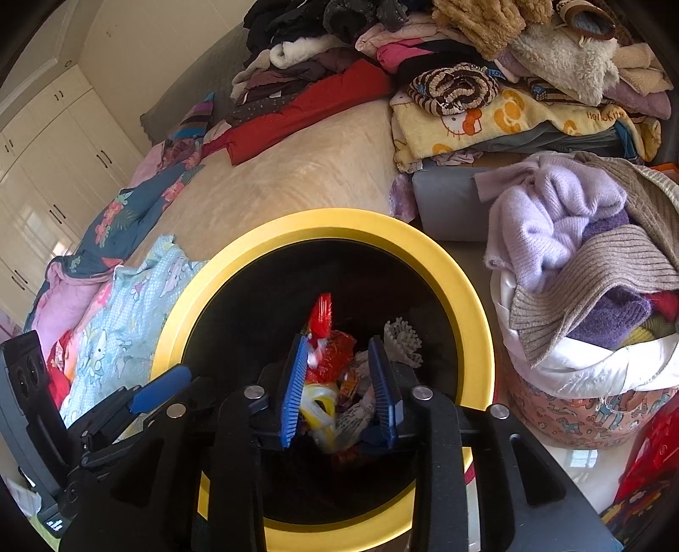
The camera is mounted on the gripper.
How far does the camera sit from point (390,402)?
2.9 inches.

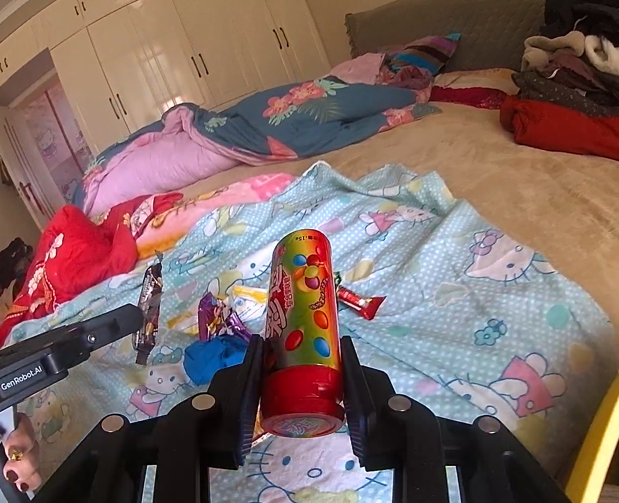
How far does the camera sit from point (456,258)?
11.2 inches.

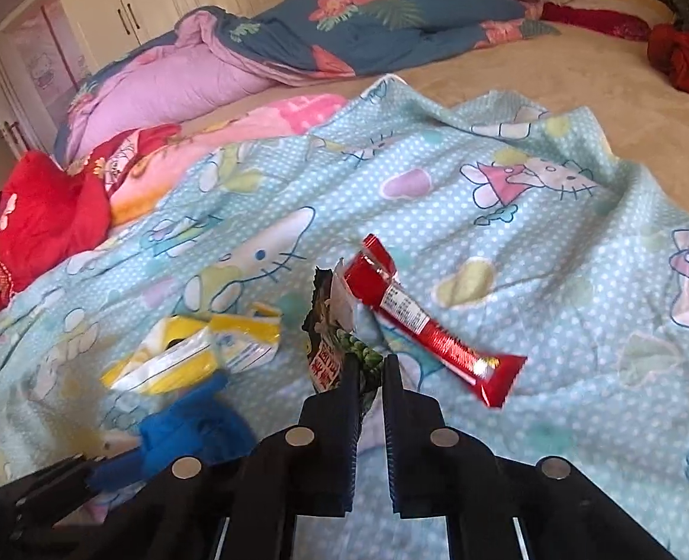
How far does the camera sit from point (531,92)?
15.3 inches.

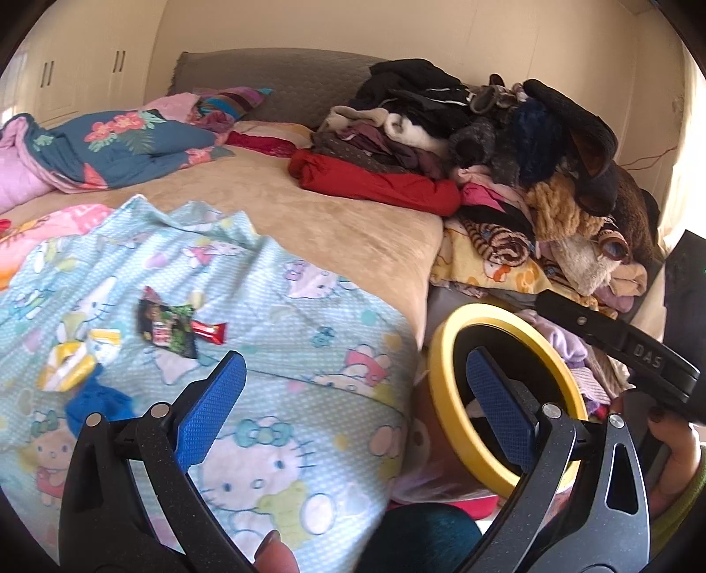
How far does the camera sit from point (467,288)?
33.5 inches.

